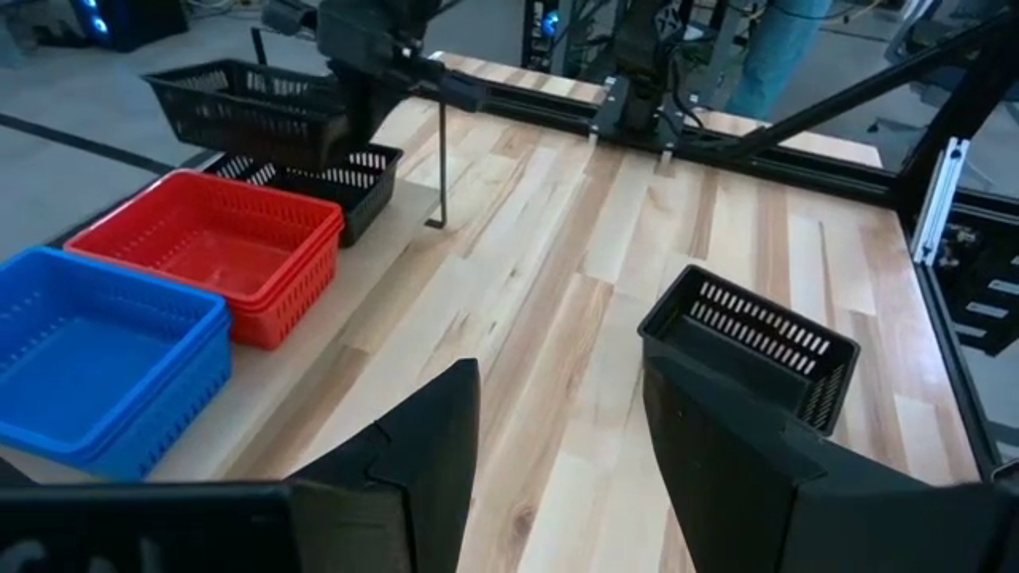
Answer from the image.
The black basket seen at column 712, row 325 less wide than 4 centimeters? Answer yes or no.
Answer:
no
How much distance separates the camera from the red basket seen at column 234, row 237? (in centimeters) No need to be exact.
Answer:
46 centimeters
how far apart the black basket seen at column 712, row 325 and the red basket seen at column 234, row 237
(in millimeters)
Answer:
456 millimeters
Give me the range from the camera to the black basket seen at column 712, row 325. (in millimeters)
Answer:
508 millimeters
